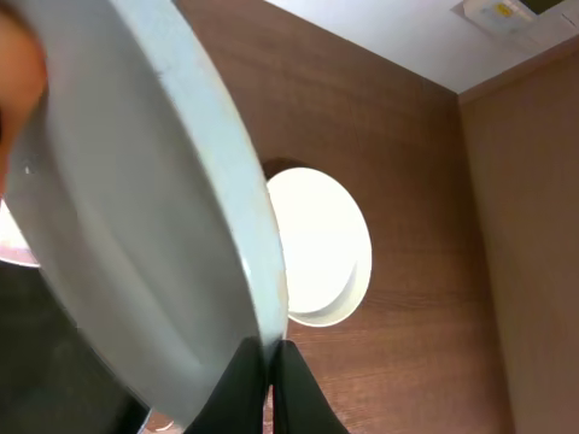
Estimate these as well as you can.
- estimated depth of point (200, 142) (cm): 7.8
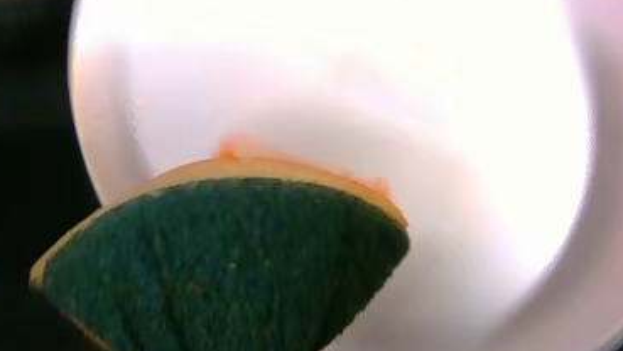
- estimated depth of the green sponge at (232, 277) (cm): 7.4
